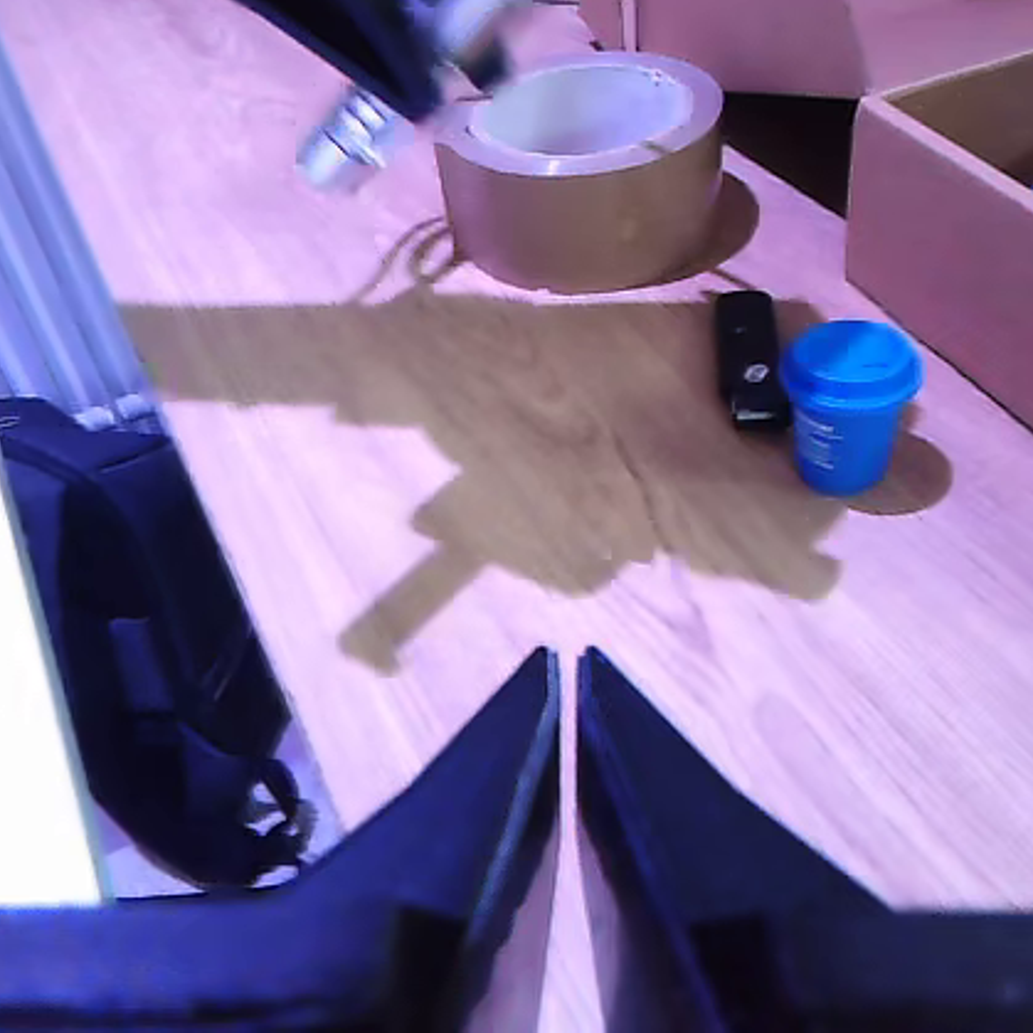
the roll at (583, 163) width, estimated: 10.4 centimeters
